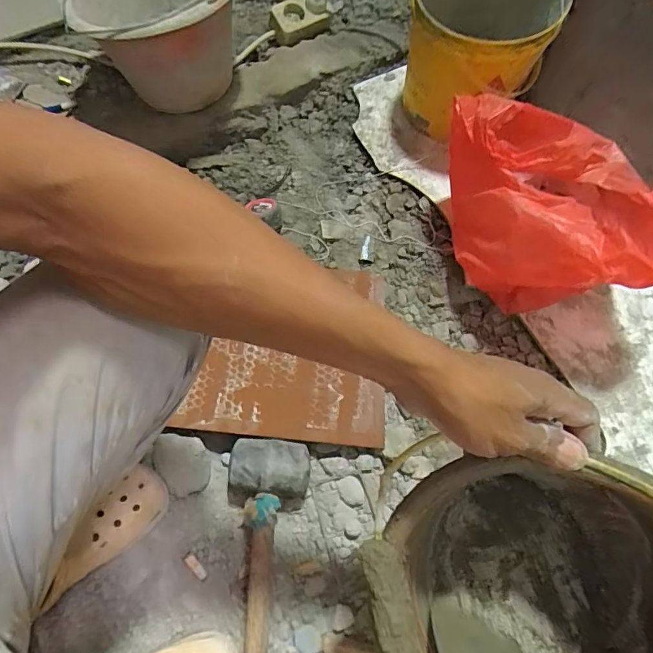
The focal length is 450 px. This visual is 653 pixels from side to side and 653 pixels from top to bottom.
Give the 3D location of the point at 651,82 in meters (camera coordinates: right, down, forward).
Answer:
(0.397, -0.301, 0.576)

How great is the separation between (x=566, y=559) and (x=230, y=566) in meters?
0.365

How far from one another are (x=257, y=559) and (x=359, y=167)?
57.9cm

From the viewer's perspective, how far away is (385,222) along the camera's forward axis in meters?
0.704

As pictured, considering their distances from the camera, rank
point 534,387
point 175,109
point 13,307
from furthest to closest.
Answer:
point 175,109 > point 534,387 > point 13,307

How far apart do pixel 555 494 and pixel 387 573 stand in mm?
250

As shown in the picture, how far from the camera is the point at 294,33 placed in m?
0.755

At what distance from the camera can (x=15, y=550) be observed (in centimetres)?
27.9

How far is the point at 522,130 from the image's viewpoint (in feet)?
1.642

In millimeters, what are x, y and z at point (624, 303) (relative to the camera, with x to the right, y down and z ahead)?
(384, -32, 619)

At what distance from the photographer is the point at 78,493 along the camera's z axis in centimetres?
28.7

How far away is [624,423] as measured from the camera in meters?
0.569

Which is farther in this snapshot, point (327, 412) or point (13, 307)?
point (327, 412)

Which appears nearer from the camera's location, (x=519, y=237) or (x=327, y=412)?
(x=519, y=237)

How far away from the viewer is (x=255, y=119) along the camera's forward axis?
0.741 meters

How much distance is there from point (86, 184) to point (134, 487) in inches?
16.74

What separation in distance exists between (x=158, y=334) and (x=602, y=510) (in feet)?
1.526

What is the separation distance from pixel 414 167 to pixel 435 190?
2.07 inches

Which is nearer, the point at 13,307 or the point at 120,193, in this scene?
the point at 120,193

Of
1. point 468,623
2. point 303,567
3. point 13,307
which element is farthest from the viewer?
point 303,567

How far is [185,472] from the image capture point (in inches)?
21.42

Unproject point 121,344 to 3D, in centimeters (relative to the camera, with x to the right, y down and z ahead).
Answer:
(-12.2, 1.0, 25.8)

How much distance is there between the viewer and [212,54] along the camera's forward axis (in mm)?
603
